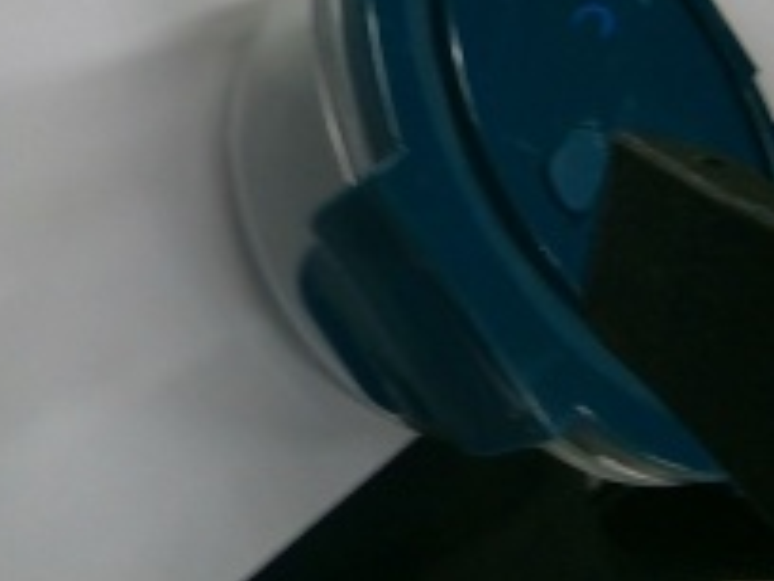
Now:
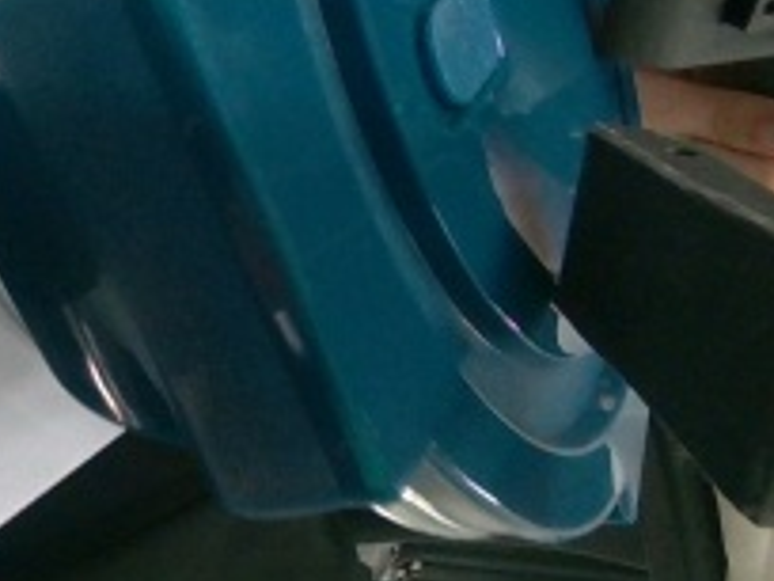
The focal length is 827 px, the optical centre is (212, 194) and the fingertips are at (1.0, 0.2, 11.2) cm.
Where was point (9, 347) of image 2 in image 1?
[331, 395]
